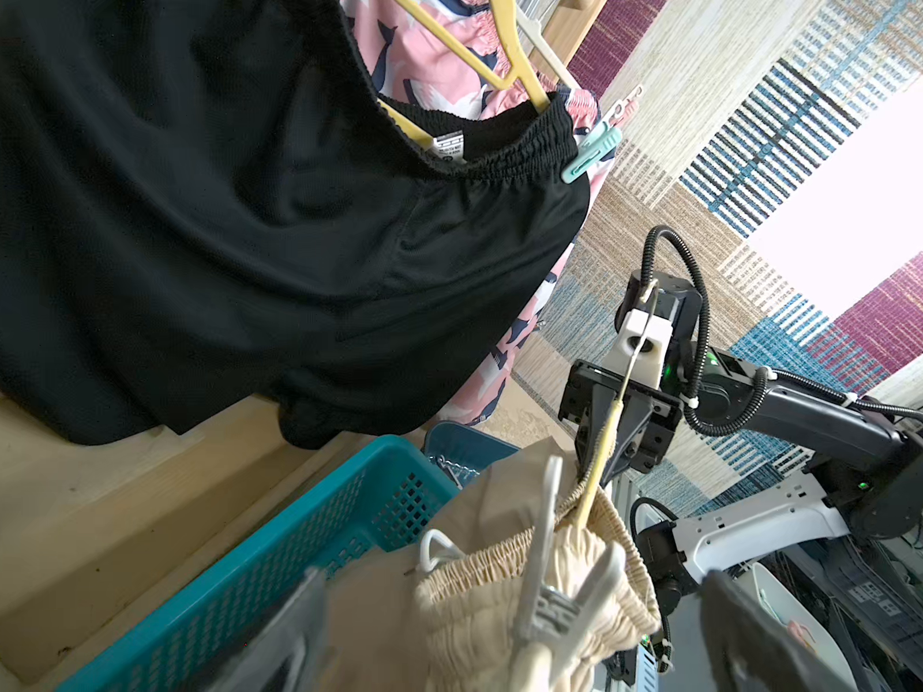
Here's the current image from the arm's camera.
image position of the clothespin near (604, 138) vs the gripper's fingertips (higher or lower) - higher
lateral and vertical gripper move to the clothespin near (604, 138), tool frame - 7.4 centimeters to the right and 8.0 centimeters up
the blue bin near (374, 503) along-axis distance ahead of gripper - 22.7 centimeters
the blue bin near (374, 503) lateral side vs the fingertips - left
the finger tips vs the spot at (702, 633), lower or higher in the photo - higher
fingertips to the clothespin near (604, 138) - 32.7 centimeters
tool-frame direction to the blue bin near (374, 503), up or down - down
